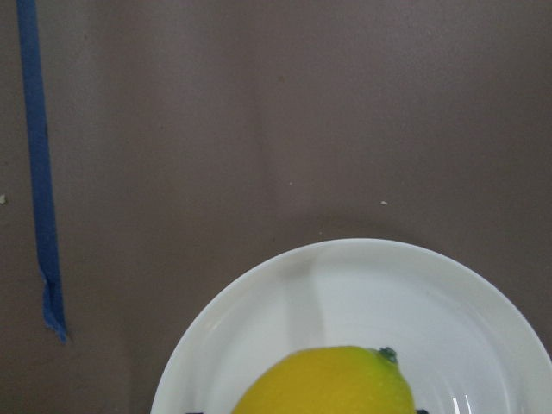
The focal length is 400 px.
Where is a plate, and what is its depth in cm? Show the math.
Pixel: (484, 328)
Endpoints: (190, 326), (530, 326)
Span in the image = 530 - 190 = 340 px
True span: about 14.9 cm
Distance from the camera = focal length * true span / span in the image = 400 * 14.9 / 340 = 17.5 cm
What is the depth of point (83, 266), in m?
0.190
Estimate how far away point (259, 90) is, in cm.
19.6
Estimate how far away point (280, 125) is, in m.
0.196
